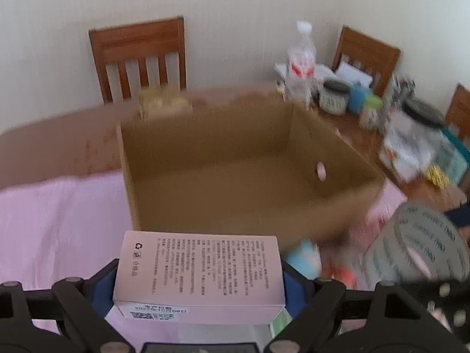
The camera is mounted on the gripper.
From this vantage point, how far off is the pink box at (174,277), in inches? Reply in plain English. Maybe 5 inches.
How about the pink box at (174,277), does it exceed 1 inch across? Yes.
